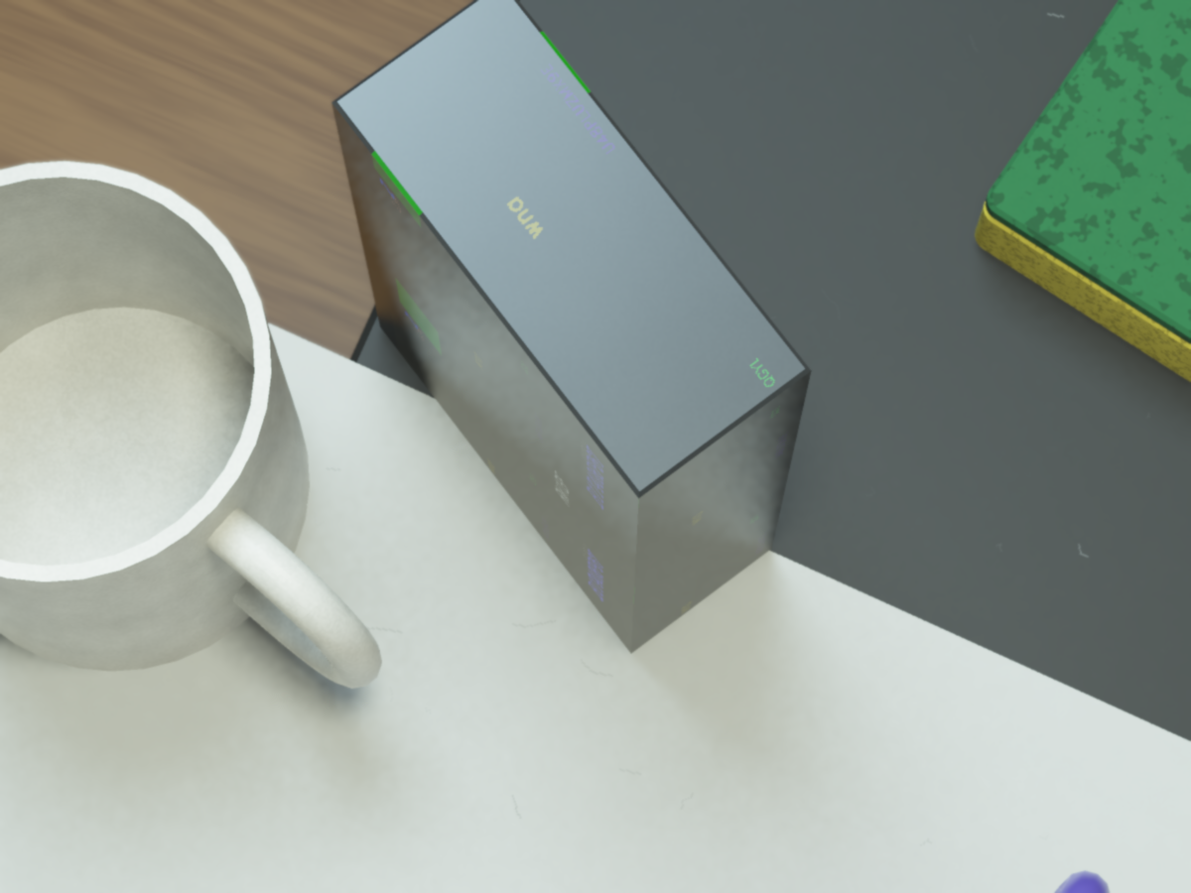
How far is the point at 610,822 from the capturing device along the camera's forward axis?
827 mm

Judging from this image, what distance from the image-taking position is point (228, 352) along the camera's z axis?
845 millimetres

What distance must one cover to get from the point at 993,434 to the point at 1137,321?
0.040 metres

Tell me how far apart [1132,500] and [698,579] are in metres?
0.102

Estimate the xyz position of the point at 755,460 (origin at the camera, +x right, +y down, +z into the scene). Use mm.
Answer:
(30, 3, 727)

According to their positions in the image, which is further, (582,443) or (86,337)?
(86,337)

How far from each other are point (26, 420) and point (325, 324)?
2.206 ft

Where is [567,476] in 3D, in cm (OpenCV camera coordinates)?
(-0.5, 0.6, 74.1)

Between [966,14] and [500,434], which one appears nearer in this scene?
[500,434]

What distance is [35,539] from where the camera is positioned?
2.744ft

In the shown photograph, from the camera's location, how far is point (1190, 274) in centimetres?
82.2

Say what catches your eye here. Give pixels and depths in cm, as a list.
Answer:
- mug (147, 438): 84.1 cm

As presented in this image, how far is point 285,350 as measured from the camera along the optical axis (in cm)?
85.0

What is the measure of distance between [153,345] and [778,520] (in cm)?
13.9

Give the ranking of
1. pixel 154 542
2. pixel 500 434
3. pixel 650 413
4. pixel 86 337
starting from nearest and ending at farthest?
pixel 650 413 < pixel 154 542 < pixel 500 434 < pixel 86 337

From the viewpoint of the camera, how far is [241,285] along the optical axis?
74.7 cm

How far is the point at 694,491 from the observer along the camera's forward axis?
2.332ft

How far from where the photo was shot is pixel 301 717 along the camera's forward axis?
832mm
